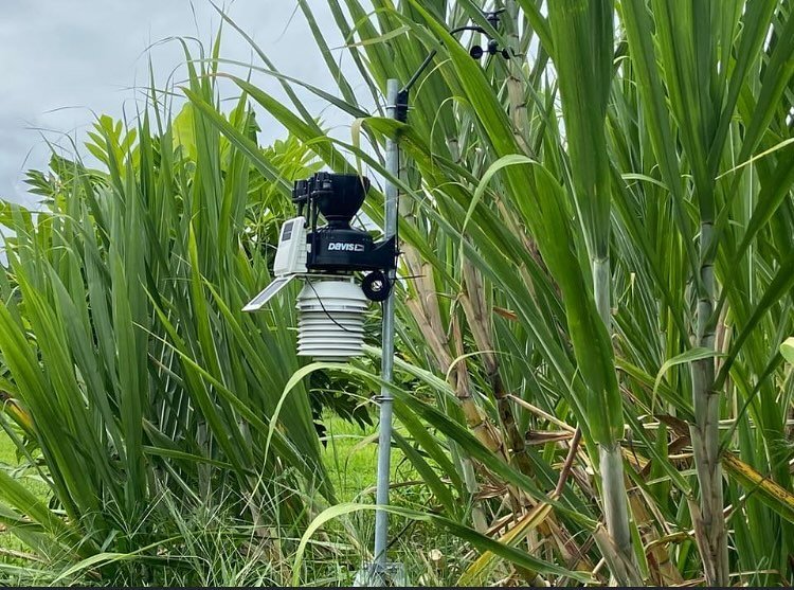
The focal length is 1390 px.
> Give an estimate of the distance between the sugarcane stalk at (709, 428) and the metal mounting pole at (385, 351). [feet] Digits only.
3.3
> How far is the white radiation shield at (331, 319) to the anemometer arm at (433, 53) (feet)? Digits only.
2.3
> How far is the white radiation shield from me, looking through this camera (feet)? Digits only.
11.6
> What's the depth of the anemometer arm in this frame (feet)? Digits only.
11.1
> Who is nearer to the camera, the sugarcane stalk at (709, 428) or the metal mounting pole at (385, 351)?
sugarcane stalk
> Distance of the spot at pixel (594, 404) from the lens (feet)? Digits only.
8.7
